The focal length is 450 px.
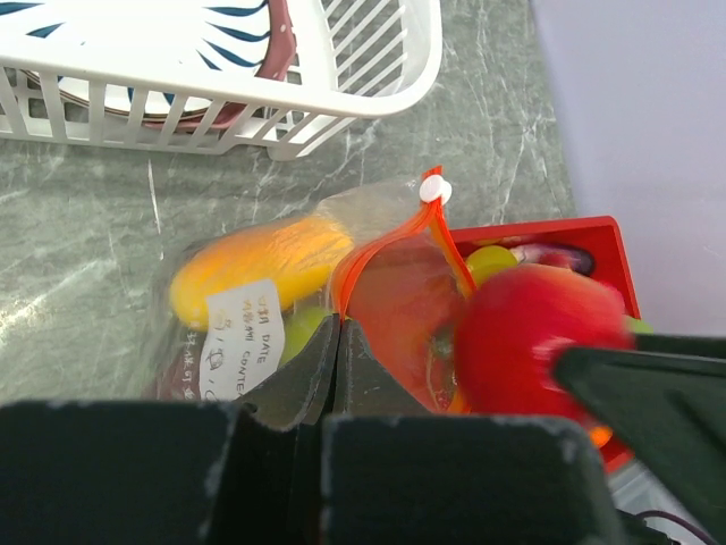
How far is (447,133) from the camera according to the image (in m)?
0.562

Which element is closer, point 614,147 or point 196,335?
point 196,335

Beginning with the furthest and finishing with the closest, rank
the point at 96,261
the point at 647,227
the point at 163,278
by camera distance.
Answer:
the point at 647,227 > the point at 163,278 > the point at 96,261

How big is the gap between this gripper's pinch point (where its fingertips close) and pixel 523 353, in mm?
71

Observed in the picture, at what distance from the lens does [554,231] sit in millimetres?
517

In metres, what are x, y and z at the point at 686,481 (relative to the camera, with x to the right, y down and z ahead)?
(0.108, 0.069, 0.146)

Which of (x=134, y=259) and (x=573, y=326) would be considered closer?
(x=573, y=326)

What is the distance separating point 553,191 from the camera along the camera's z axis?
66.1 centimetres

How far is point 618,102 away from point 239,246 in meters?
0.639

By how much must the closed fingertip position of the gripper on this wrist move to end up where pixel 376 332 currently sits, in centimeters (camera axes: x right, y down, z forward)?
(1.2, 0.7, 4.1)

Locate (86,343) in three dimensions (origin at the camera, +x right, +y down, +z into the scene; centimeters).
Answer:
(-20.2, 5.0, 32.4)

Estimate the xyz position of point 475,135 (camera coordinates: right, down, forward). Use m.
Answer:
(0.152, -0.186, 0.590)

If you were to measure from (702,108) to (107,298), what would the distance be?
0.714 meters

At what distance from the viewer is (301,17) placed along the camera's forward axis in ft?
1.487

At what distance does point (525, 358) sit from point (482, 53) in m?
0.586

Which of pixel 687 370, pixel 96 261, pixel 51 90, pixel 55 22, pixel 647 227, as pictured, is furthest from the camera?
pixel 647 227

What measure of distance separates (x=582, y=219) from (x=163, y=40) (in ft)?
1.600

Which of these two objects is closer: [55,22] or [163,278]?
[55,22]

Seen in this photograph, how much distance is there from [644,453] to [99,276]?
35.5 cm

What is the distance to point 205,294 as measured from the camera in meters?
0.261

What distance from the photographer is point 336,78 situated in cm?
44.4

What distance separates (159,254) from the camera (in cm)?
36.0

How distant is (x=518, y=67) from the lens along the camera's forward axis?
0.669 metres

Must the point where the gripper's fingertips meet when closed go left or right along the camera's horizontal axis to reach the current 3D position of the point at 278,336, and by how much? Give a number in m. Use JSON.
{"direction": "left", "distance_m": 0.039}

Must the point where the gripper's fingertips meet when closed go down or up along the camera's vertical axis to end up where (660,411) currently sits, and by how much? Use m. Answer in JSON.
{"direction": "down", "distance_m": 0.029}

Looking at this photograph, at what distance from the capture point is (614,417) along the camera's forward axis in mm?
155

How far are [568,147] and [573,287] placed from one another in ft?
2.036
